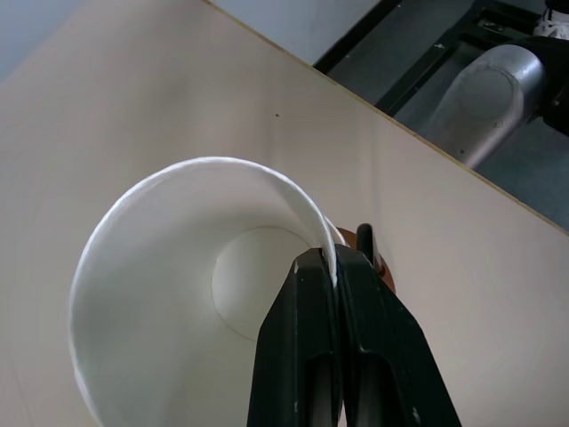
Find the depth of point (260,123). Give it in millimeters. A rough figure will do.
313 mm
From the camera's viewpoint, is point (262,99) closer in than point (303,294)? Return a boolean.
False
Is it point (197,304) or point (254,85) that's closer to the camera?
Point (197,304)
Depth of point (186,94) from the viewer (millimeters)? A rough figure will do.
344 mm
